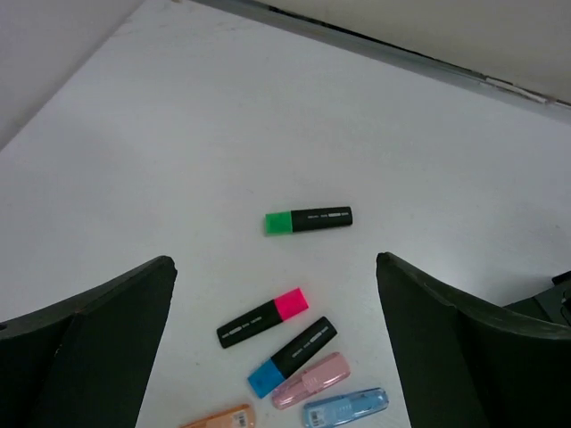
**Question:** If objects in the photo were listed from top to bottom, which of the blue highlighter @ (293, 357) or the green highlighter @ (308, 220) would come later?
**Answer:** the blue highlighter

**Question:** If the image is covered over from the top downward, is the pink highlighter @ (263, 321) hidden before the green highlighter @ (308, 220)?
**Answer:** no

